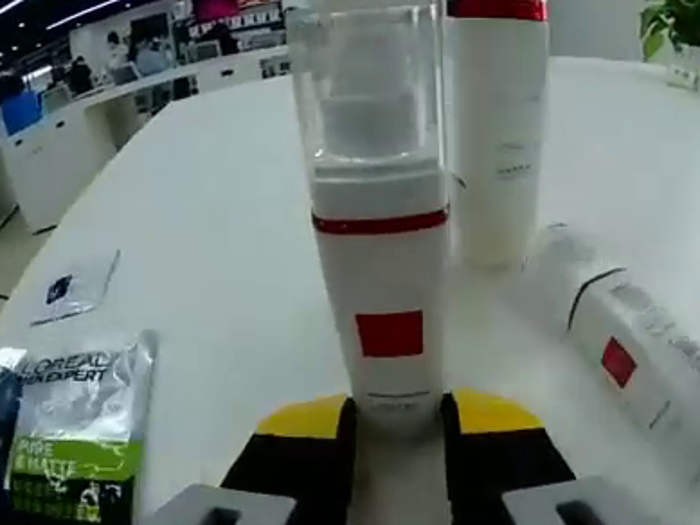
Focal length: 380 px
(1) Checking: how far is the small white bottle at 366,65 from my camera right now, in centimeters? Number only.
Solution: 6.0
(2) Would the small white bottle at 366,65 make it through a 1 centimeter-wide passage? (Y/N)
Solution: N
